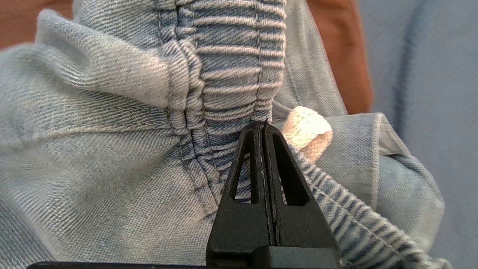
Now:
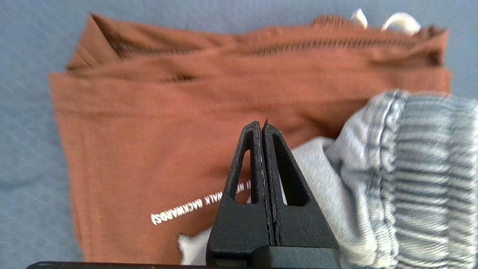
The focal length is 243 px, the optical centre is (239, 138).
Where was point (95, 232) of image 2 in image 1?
out of view
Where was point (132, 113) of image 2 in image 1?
out of view
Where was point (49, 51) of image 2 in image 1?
out of view
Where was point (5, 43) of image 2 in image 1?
out of view
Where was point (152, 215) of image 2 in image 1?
out of view
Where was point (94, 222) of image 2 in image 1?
out of view
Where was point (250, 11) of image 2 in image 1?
out of view
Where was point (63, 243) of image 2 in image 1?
out of view
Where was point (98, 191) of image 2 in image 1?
out of view
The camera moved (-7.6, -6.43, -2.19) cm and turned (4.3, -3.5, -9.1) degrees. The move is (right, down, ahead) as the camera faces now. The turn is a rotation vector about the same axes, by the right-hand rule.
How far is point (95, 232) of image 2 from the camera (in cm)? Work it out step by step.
In image 1: out of view, so can't triangulate
Estimated depth ≈ 15.0 cm
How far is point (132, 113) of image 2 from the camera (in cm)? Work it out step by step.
In image 1: out of view, so can't triangulate
Estimated depth ≈ 16.1 cm
